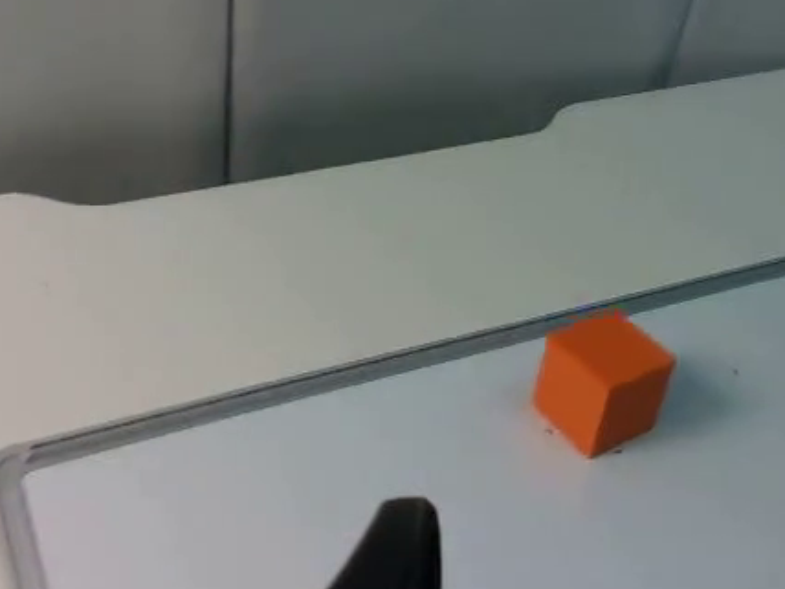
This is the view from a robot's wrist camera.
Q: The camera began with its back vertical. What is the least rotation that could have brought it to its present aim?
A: 39 degrees
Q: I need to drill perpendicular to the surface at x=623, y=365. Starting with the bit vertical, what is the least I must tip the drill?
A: 1 degree
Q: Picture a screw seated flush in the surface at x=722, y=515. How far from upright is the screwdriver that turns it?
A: 1 degree
